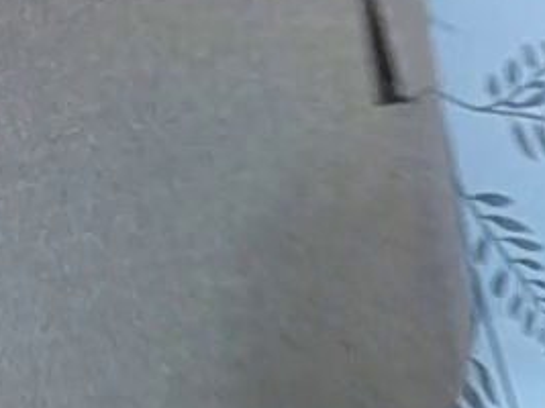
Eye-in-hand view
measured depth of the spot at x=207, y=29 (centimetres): 8
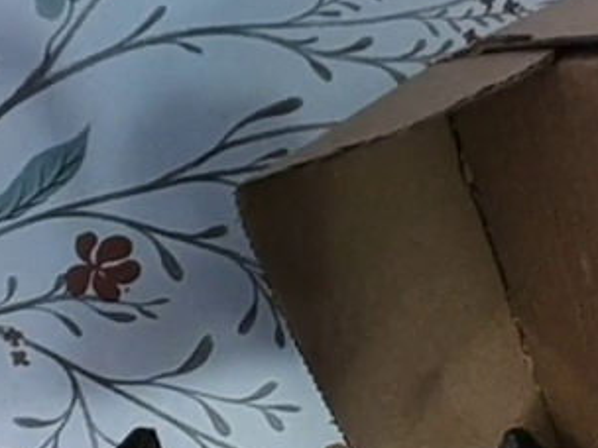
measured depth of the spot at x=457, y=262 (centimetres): 14
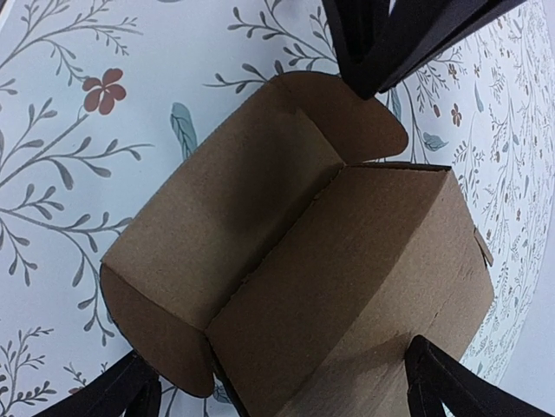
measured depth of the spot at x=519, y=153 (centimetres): 27
